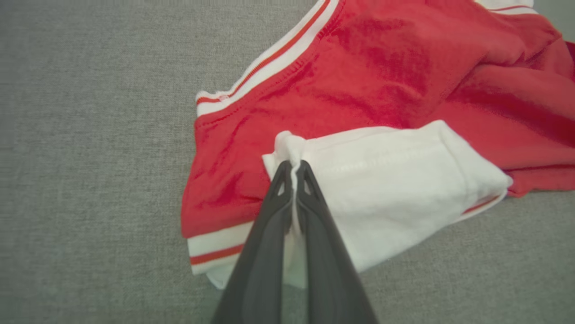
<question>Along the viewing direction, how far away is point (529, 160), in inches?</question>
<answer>5.6 inches.</answer>
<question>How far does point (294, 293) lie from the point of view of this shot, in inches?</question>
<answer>4.1 inches.</answer>
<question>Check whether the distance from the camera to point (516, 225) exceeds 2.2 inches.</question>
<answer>Yep.</answer>
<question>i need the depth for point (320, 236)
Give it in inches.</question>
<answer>2.7 inches.</answer>
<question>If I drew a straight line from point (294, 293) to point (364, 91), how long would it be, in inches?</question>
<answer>4.9 inches.</answer>
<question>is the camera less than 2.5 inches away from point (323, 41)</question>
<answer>Nope.</answer>
